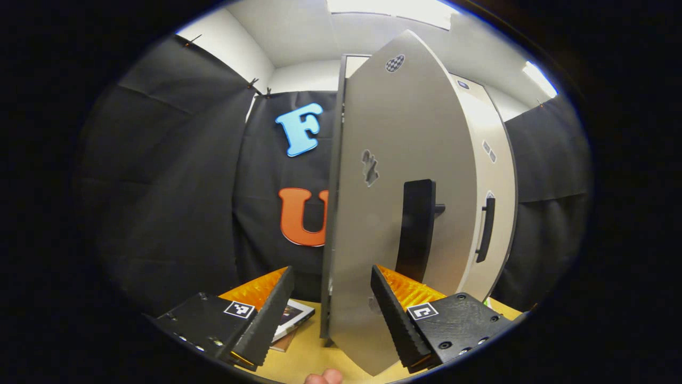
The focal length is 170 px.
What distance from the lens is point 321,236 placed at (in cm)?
72.6

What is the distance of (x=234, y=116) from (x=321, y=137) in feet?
1.578

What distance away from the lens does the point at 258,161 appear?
30.54 inches

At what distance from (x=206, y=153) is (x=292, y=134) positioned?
447 millimetres

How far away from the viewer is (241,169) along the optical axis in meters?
0.761

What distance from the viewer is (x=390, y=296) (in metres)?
0.090

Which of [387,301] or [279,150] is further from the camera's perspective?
[279,150]

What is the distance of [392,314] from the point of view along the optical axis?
0.075 m

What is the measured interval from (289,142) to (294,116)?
0.187 m

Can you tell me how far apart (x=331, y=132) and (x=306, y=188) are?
1.133 ft

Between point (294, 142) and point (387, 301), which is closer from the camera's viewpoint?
point (387, 301)

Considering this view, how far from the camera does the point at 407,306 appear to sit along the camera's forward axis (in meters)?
0.073

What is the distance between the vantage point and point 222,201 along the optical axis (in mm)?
652

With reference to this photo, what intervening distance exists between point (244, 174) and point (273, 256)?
0.483 m

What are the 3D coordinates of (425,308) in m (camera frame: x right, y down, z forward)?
(0.047, 0.071, 0.063)

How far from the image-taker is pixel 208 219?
0.560 meters

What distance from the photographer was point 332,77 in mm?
1176

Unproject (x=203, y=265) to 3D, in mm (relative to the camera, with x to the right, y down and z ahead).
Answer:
(-581, 352, 488)

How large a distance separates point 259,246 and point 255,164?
0.467 m

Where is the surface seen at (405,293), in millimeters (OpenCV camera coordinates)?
(45, 78, 91)

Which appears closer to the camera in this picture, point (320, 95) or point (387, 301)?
point (387, 301)

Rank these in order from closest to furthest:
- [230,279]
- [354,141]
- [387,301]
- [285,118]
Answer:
[387,301], [354,141], [230,279], [285,118]

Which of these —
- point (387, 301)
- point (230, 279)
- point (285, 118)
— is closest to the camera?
point (387, 301)
